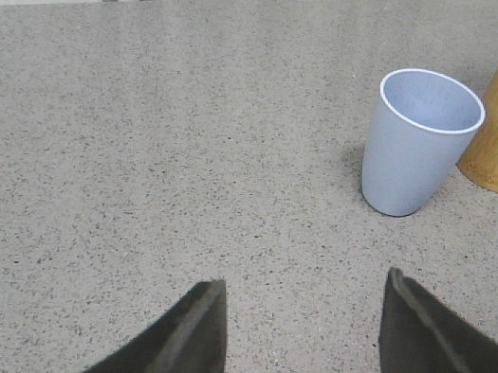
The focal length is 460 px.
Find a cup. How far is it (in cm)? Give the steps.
Pixel: (429, 116)
Endpoints: (405, 214), (439, 73)
Span in the image = √((439 − 405)² + (214 − 73)²) = 145 px
Real span ≈ 11.7 cm
Depth = focal length × real span / span in the image = 460 × 11.7 / 145 = 37.1 cm
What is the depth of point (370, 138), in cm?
36.5
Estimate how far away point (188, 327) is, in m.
0.091
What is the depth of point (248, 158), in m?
0.422
